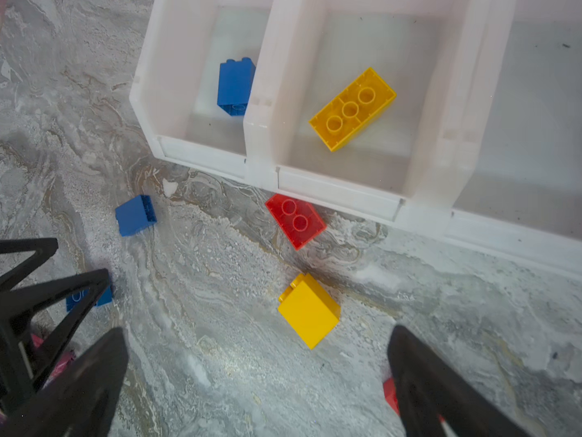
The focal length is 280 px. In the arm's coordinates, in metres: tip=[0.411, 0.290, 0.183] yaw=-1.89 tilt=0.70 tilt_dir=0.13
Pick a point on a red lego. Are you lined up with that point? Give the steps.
Red lego: pixel (300, 222)
Spot straight below the gripper: (315, 272)
Gap right in the picture: about -0.008 m
Gap up in the picture: about 0.041 m
Picture right, in the arm's axes = (cos(yaw), sin(yaw)) = (cos(-1.89), sin(-1.89)) = (-0.314, -0.949)
Picture up, in the arm's axes = (-sin(yaw), cos(yaw)) = (0.949, -0.314)
Move = gap right * picture right + gap up * picture up = -0.008 * (-0.314, -0.949) + 0.041 * (0.949, -0.314) = (0.041, -0.005) m
New position = tip + move = (0.411, 0.290) + (0.041, -0.005) = (0.452, 0.285) m
Length of the move = sqrt(0.041^2 + (-0.005)^2) = 0.041 m
Lined up (within 0.02 m)? 0.041 >= 0.02, so no
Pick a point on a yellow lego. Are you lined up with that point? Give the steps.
Yellow lego: pixel (360, 103)
Spot straight below the gripper: (315, 272)
Gap right in the picture: about 0.045 m
Gap up in the picture: about 0.132 m
Picture right, in the arm's axes = (cos(yaw), sin(yaw)) = (cos(-1.89), sin(-1.89)) = (-0.314, -0.949)
Picture up, in the arm's axes = (-sin(yaw), cos(yaw)) = (0.949, -0.314)
Move = gap right * picture right + gap up * picture up = 0.045 * (-0.314, -0.949) + 0.132 * (0.949, -0.314) = (0.111, -0.084) m
New position = tip + move = (0.411, 0.290) + (0.111, -0.084) = (0.522, 0.206) m
Length of the move = sqrt(0.111^2 + (-0.084)^2) = 0.139 m
Lined up (within 0.02 m)? 0.139 >= 0.02, so no
